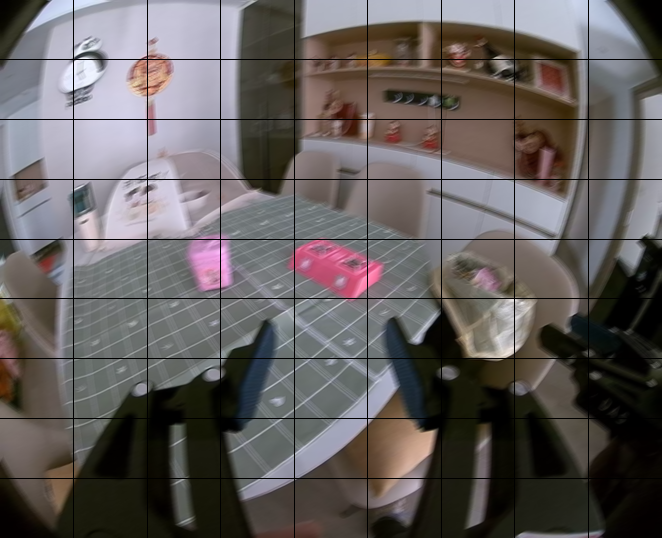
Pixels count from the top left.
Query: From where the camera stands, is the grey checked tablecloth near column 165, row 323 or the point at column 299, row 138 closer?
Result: the grey checked tablecloth near column 165, row 323
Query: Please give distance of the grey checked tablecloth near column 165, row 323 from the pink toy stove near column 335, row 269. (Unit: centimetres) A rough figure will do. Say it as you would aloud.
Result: thirty-five centimetres
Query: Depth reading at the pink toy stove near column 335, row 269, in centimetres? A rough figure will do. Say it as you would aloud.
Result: fifty centimetres
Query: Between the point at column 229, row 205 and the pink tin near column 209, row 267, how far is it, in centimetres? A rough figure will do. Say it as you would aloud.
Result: fifty centimetres
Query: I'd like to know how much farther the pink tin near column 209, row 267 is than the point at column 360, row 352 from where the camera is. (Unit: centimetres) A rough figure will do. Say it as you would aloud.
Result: seven centimetres
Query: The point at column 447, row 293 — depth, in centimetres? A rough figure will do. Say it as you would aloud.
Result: forty-six centimetres
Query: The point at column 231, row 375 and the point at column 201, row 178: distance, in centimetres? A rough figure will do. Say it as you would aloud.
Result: one hundred three centimetres
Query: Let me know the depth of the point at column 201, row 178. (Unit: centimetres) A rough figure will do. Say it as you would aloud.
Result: ninety centimetres
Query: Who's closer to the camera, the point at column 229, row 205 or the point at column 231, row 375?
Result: the point at column 231, row 375
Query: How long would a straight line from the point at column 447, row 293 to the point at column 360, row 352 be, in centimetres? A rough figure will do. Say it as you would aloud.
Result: twenty-two centimetres
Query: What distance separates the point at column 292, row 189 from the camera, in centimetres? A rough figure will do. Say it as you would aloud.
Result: one hundred fifty centimetres
